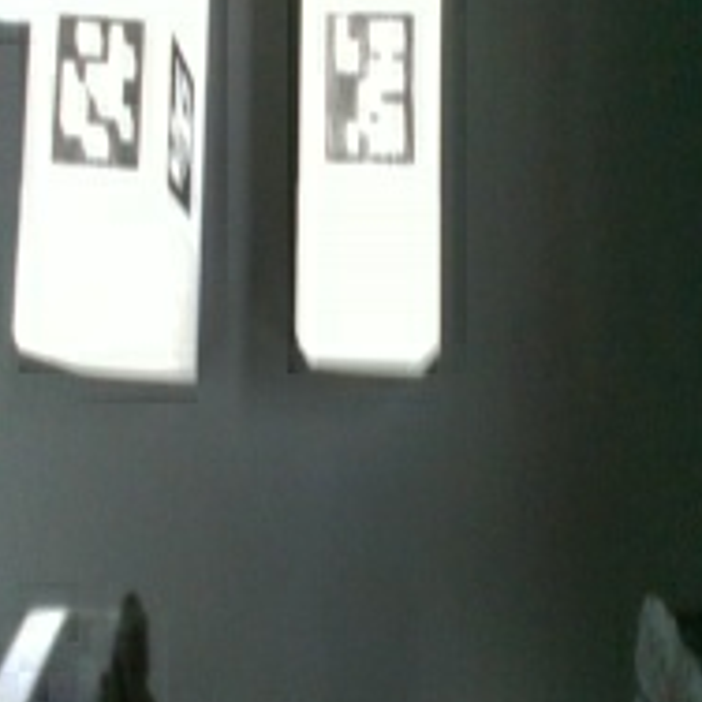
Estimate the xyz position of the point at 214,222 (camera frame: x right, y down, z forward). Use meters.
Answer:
(-0.036, -0.019, 0.154)

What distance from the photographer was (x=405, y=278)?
12.2cm

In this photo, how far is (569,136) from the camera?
0.516 feet

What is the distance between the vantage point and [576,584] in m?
0.150

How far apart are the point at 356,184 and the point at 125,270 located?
0.161 ft

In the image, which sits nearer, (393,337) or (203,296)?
(393,337)

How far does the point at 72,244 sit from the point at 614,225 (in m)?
0.131

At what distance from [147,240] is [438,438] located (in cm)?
7.6

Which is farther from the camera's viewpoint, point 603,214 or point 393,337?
point 603,214

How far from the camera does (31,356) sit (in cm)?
15.2

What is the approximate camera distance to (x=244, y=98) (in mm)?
157

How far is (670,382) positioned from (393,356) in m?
0.080

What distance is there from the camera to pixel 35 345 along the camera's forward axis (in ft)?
0.398

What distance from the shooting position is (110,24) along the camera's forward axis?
0.410 ft

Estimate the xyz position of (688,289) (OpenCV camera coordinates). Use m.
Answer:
(0.089, -0.009, 0.155)

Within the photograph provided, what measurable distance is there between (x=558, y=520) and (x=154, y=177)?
10.8 centimetres

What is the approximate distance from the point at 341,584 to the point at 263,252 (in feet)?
0.171

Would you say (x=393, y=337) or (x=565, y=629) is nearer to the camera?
(x=393, y=337)

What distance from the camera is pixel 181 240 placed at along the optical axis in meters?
0.138

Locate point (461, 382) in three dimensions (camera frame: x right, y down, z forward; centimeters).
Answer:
(2.9, 0.5, 15.3)

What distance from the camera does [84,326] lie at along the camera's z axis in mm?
122
